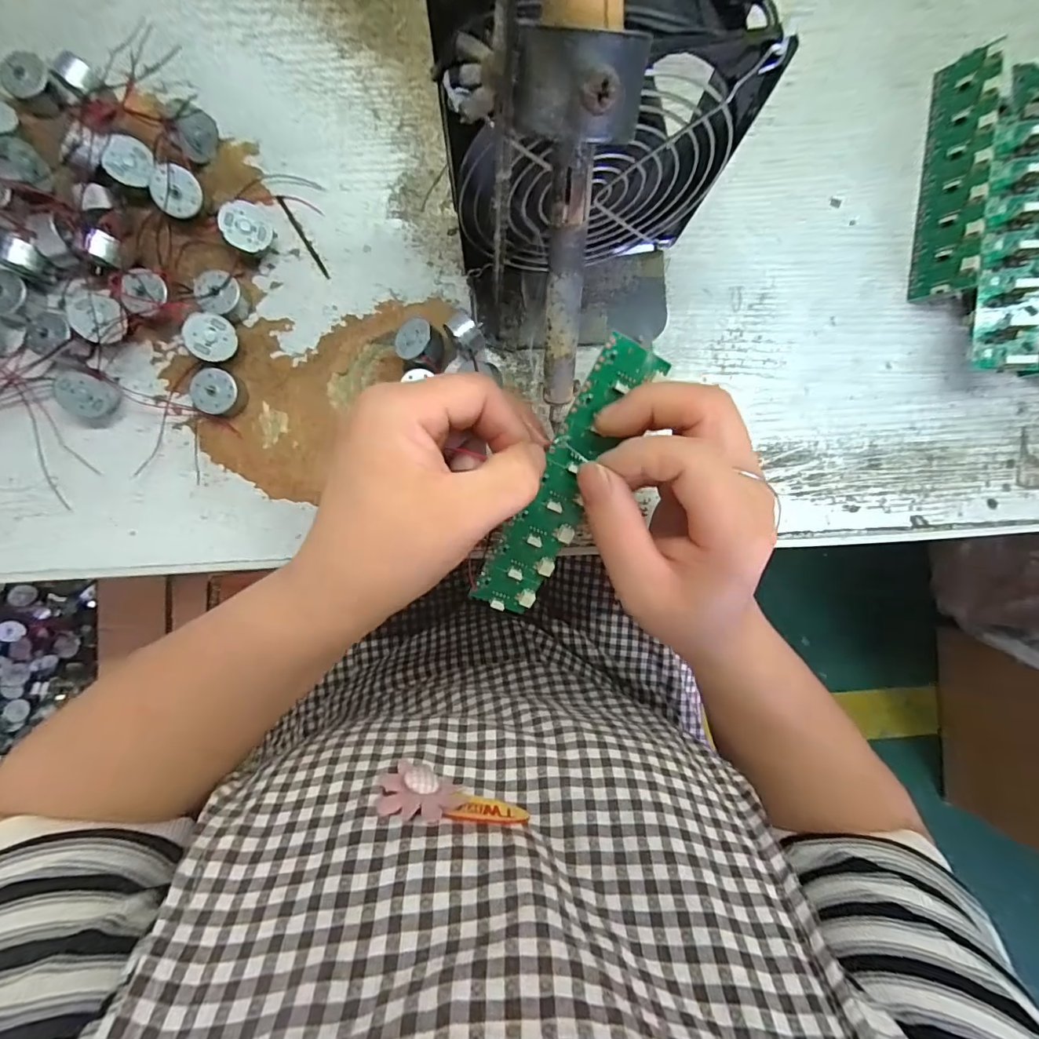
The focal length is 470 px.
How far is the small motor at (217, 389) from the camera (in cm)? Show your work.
Endpoints: (188, 392), (246, 392)
True size ≈ 3.1 cm
Size in pixels = 246 - 188 = 58 px
Distance = focal length × true size / size in pixels = 470 × 3.1 / 58 = 25.1 cm
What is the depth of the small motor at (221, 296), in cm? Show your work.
Endpoints: (194, 296), (247, 296)
True size ≈ 2.9 cm
Size in pixels = 247 - 194 = 53 px
Distance = focal length × true size / size in pixels = 470 × 2.9 / 53 = 25.7 cm
